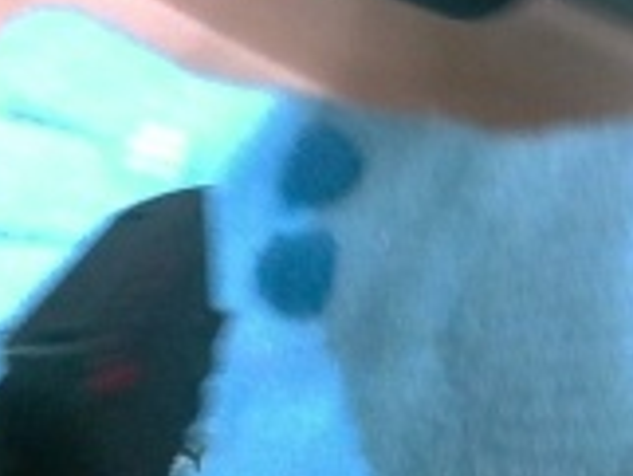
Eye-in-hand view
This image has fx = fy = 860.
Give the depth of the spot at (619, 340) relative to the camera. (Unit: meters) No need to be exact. 0.11 meters.
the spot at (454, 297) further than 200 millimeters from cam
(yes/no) No
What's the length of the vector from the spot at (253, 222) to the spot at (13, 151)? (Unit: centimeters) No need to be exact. Just about 4 centimeters.
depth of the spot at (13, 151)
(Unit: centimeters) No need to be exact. Somewhere near 15 centimeters.
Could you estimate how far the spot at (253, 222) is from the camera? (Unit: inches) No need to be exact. Around 5 inches.
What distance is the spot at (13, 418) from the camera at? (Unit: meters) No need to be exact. Looks like 0.07 meters.
